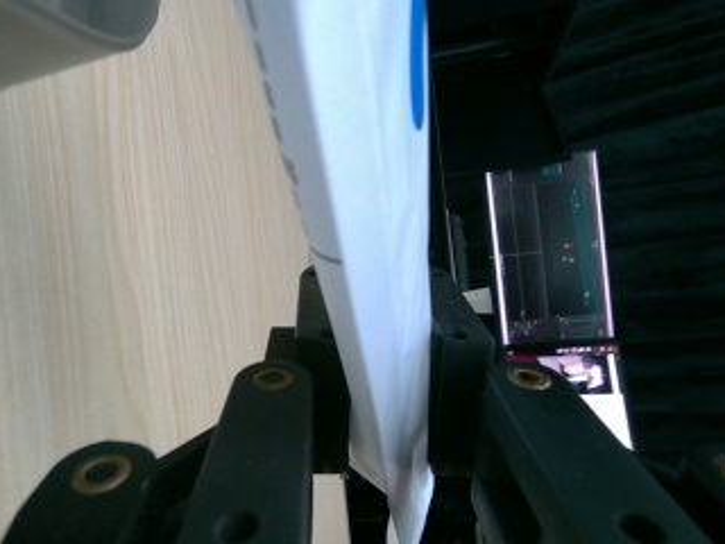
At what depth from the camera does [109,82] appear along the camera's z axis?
23.5 centimetres

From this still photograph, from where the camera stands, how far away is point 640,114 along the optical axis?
2.076 meters

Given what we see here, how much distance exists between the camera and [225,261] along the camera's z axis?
0.332 meters

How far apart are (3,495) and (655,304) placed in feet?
7.614

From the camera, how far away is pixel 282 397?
0.228 ft

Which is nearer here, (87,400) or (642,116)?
(87,400)

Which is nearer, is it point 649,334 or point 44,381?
point 44,381

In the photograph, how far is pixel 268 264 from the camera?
15.96 inches

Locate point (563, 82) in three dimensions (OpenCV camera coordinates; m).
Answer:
(0.840, -0.799, 2.133)

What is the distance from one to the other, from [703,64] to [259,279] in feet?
7.618

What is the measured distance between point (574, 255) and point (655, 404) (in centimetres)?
93.9

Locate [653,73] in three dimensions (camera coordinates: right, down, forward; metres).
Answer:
(1.169, -0.801, 2.062)

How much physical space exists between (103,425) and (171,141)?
0.163m

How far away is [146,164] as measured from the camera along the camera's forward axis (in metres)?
0.256

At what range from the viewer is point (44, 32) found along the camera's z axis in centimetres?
7.5

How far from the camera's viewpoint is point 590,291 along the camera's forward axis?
1.570 metres

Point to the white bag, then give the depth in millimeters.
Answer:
[359, 171], 51 millimeters

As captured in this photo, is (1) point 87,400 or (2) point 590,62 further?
(2) point 590,62
